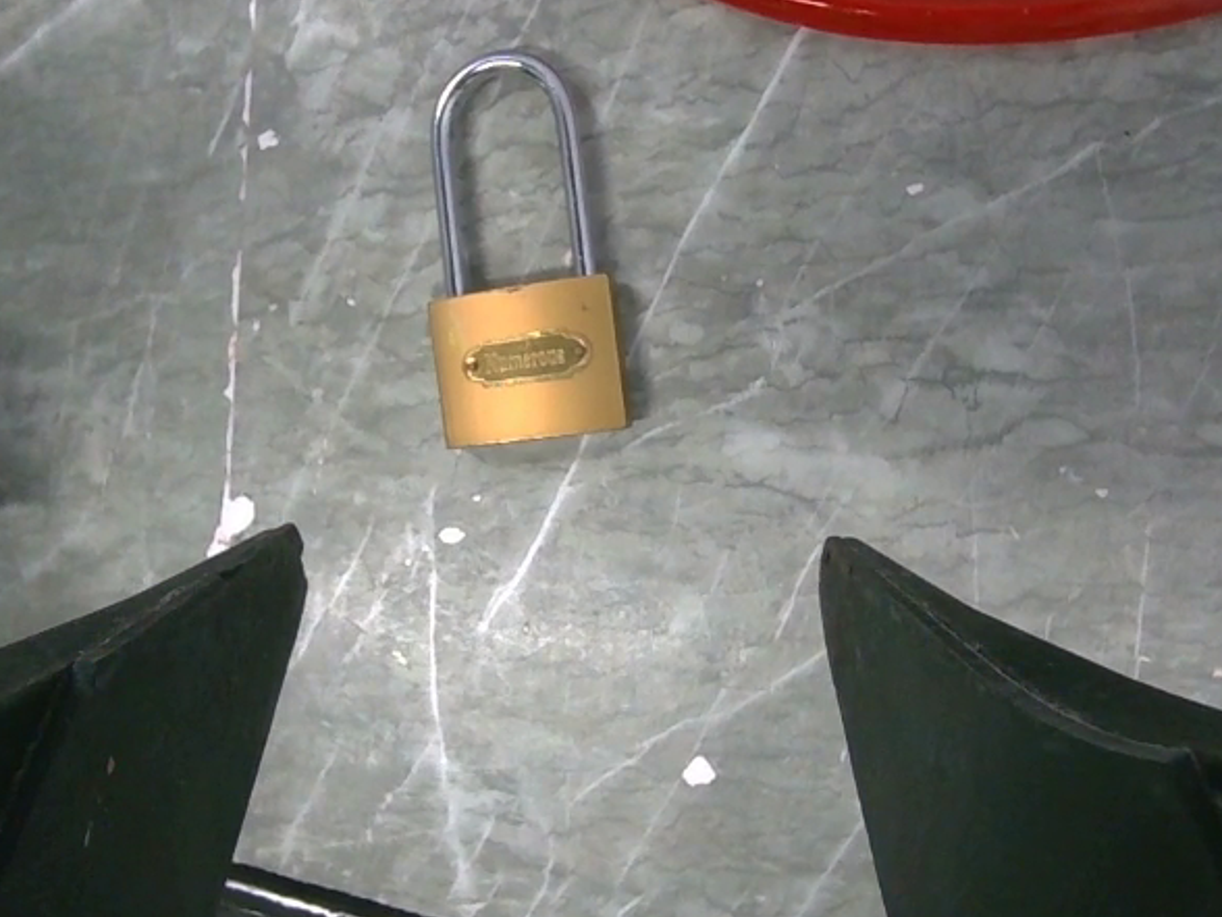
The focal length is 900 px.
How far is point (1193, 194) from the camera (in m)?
0.23
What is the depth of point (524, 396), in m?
0.26
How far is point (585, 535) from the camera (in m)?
0.28
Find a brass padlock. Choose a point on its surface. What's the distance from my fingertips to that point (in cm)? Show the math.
Where the fingertips would meet: pixel (557, 554), depth ≈ 14.9 cm
Brass padlock: pixel (522, 339), depth ≈ 26.1 cm
Ahead = object depth - fingertip depth = 26.1 - 14.9 = 11.2 cm
Right of the fingertips ≈ -1.4 cm
Down from the fingertips ≈ -4.8 cm
Total distance = √(ahead² + right² + down²) = √(11.2² + (-1.4)² + (-4.8)²) = 12.3 cm
